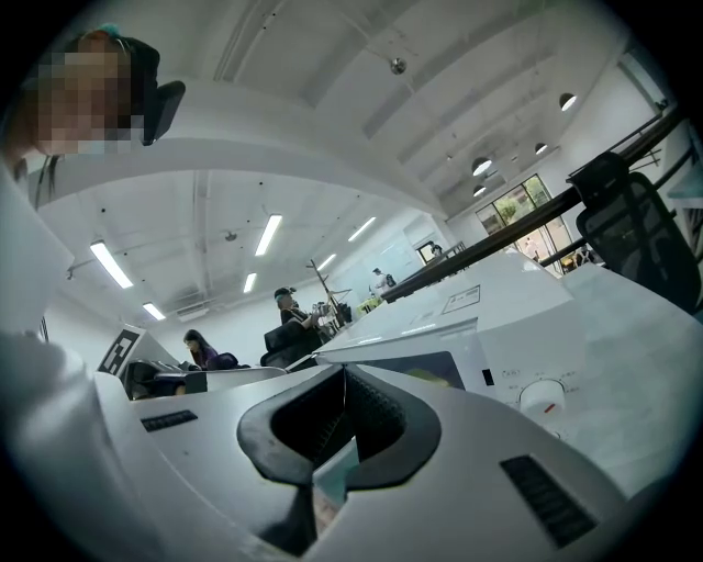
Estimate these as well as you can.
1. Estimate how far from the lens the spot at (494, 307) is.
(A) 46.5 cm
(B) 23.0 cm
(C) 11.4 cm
(C) 11.4 cm
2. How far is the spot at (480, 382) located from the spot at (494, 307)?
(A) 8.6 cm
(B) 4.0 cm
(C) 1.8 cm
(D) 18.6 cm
(A) 8.6 cm
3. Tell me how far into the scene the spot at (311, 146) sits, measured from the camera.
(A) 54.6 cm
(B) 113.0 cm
(B) 113.0 cm
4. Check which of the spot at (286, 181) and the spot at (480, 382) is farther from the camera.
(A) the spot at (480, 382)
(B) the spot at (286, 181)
(B) the spot at (286, 181)
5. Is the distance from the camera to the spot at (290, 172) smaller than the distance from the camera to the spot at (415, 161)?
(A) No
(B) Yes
(B) Yes
